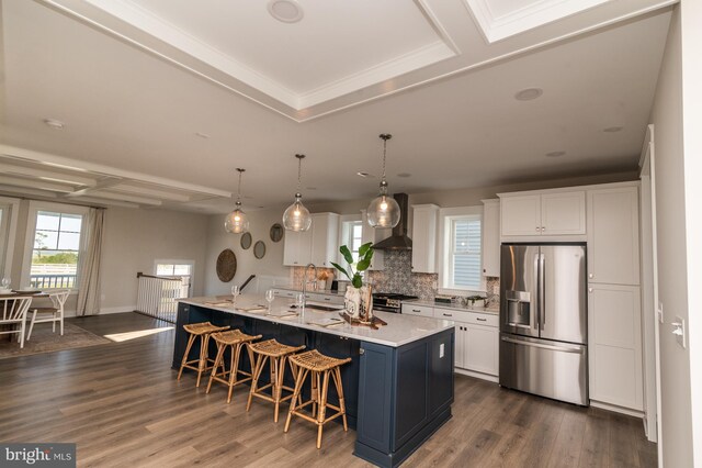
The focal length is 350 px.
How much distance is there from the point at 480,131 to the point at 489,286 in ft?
8.95

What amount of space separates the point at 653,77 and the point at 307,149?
3026 millimetres

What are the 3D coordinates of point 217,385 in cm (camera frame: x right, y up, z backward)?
(-158, -179, -411)

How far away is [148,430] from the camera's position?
116 inches

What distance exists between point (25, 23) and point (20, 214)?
291 inches

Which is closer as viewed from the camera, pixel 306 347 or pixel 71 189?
pixel 306 347

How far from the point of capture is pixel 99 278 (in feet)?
27.1

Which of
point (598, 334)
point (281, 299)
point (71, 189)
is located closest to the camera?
point (598, 334)

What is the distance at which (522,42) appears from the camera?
195cm

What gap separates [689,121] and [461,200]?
4.24 meters

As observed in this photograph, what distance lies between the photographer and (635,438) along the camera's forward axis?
125 inches

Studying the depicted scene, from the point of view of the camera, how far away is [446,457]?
2732 mm

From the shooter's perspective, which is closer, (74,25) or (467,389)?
(74,25)

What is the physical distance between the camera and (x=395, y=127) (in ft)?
10.7

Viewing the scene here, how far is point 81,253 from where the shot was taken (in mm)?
8141

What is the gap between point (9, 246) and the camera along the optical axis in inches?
281

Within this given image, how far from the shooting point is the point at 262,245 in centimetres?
880

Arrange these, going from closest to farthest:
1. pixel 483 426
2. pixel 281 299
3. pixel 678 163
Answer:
pixel 678 163 < pixel 483 426 < pixel 281 299

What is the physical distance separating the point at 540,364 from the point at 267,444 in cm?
321

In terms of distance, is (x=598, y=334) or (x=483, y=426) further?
(x=598, y=334)

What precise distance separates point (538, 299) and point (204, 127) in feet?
13.9

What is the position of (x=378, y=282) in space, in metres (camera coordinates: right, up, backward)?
(0.52, -0.91, -6.43)

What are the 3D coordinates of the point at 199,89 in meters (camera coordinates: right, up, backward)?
(-1.18, 1.12, -2.69)
